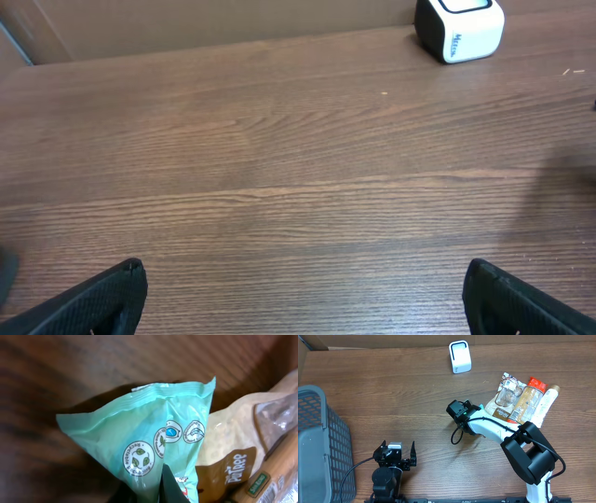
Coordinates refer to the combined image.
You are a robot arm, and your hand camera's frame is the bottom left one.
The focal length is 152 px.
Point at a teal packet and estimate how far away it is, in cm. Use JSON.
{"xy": [149, 437], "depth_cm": 7.9}
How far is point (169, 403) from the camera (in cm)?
9.7
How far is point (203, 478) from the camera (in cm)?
12.8
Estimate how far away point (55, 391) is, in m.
0.072
